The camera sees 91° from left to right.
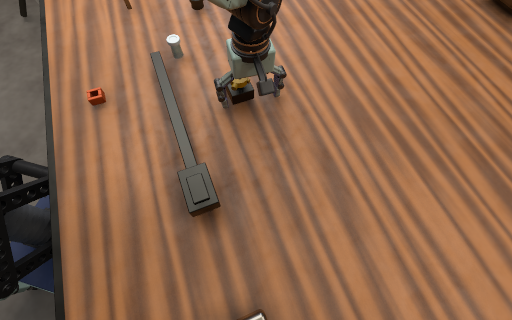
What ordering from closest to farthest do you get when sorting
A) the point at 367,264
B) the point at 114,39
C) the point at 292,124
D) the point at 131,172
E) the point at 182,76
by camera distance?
the point at 367,264, the point at 131,172, the point at 292,124, the point at 182,76, the point at 114,39

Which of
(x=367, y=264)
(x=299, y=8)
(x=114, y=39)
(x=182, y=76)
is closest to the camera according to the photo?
(x=367, y=264)

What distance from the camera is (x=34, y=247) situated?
894 mm

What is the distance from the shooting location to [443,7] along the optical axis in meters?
0.72

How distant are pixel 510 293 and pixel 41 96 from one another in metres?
2.24

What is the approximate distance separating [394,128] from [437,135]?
90 millimetres

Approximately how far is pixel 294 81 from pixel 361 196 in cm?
30.2

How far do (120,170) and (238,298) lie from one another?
0.32 meters

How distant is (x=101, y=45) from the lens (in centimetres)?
63.7

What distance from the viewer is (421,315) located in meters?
0.39

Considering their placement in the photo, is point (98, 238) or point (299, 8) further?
point (299, 8)

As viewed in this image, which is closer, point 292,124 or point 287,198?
point 287,198

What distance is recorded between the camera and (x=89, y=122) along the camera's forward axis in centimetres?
53.5

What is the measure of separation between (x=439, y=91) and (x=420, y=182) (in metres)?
0.25

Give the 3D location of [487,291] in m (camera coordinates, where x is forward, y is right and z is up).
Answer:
(0.404, 0.373, -0.212)

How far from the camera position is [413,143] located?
52.3 cm

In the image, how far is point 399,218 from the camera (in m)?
0.45

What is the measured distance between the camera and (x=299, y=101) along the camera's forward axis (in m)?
0.57

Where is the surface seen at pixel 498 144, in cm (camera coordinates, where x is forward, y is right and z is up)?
(52.5, 50.9, 3.2)

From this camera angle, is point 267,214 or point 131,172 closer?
point 267,214

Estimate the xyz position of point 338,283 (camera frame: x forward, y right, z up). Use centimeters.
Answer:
(40.6, 13.4, -20.0)

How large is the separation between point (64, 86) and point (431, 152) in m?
0.82

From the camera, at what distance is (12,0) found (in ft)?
6.63
